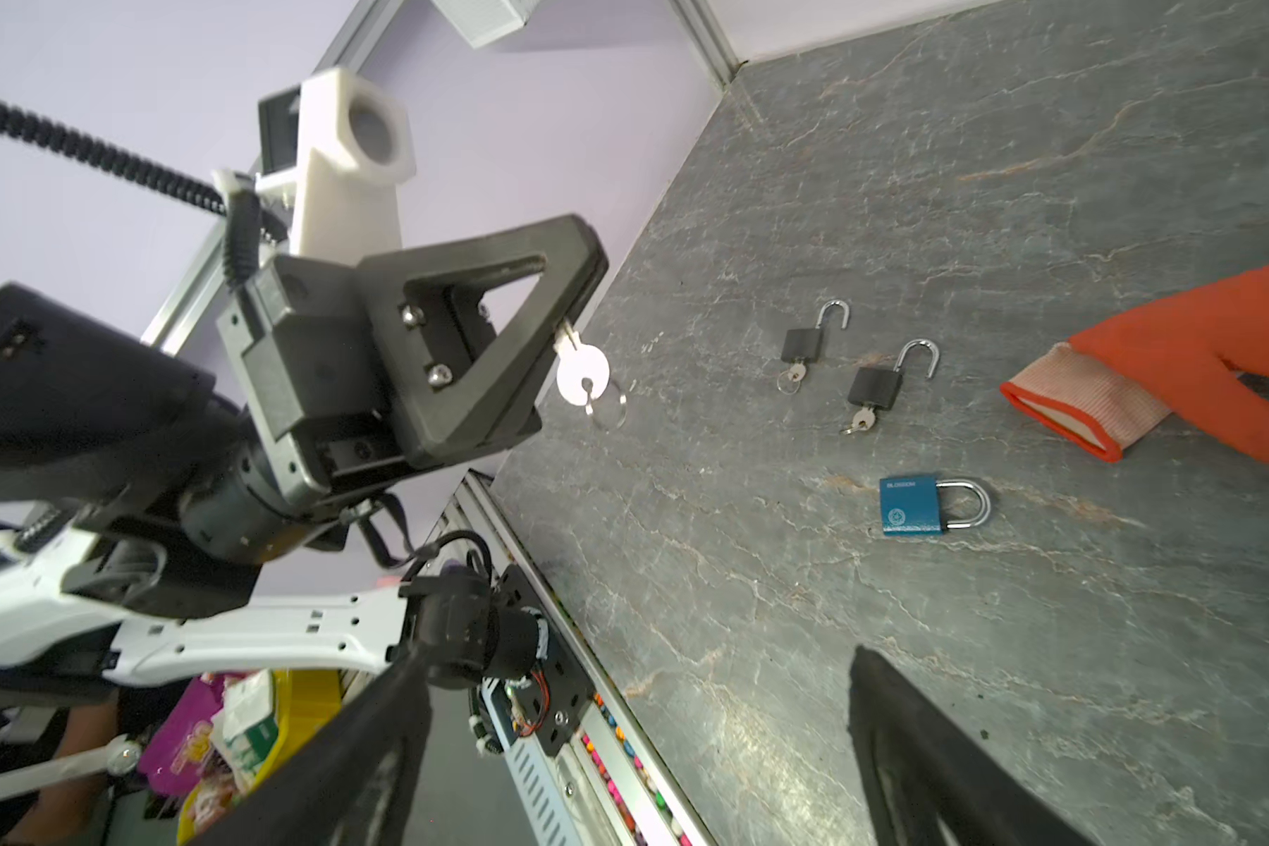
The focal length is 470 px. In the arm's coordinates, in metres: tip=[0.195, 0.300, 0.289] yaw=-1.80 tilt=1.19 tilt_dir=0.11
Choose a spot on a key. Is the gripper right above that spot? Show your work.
Key: pixel (582, 374)
Spot straight below the gripper: (946, 725)
Error right in the picture ~ -0.024 m
Error up in the picture ~ 0.086 m
Picture right, in the arm's axes = (cos(yaw), sin(yaw)) = (cos(-1.80), sin(-1.80)) = (-0.227, -0.974)
Picture up, in the arm's axes = (-sin(yaw), cos(yaw)) = (0.974, -0.227)
Move = error right * picture right + error up * picture up = -0.024 * (-0.227, -0.974) + 0.086 * (0.974, -0.227) = (0.089, 0.004) m
Goal = tip + move = (0.195, 0.300) + (0.089, 0.004) = (0.284, 0.304) m
Length of the move = sqrt(0.089**2 + 0.004**2) = 0.089 m
Lined up (within 0.02 m)? 0.089 >= 0.02, so no
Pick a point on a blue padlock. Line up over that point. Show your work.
Blue padlock: pixel (921, 505)
Spot straight below the gripper: (946, 725)
Error right in the picture ~ 0.026 m (measured parallel to the ground, though from here the point appears left of the landing spot)
Error up in the picture ~ 0.114 m
Picture right, in the arm's axes = (cos(yaw), sin(yaw)) = (cos(-1.80), sin(-1.80)) = (-0.227, -0.974)
Picture up, in the arm's axes = (-sin(yaw), cos(yaw)) = (0.974, -0.227)
Move = error right * picture right + error up * picture up = 0.026 * (-0.227, -0.974) + 0.114 * (0.974, -0.227) = (0.105, -0.051) m
Goal = tip + move = (0.195, 0.300) + (0.105, -0.051) = (0.300, 0.249) m
Length of the move = sqrt(0.105**2 + (-0.051)**2) = 0.117 m
Lined up before the move (within 0.02 m)? 0.117 >= 0.02, so no
